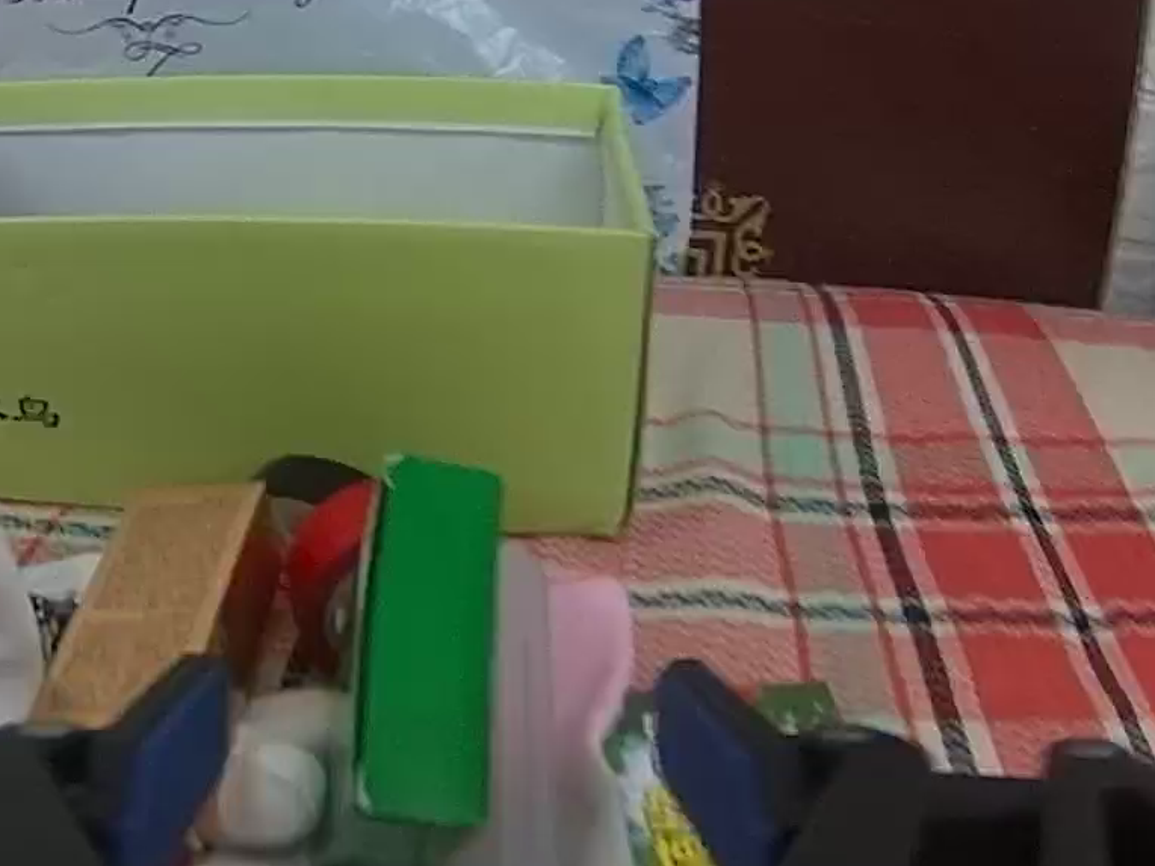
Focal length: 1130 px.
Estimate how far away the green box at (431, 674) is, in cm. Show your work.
Actual span ≈ 2.1 cm
Endpoints: (353, 664), (491, 683)
Span in pixels = √((491 − 353)² + (683 − 664)²) = 139 px
Distance from the camera = focal length × actual span ÷ span in pixels = 1130 × 2.1 ÷ 139 = 17.1 cm
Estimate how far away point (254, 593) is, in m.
0.226
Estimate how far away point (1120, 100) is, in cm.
42.5
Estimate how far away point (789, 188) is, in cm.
46.8
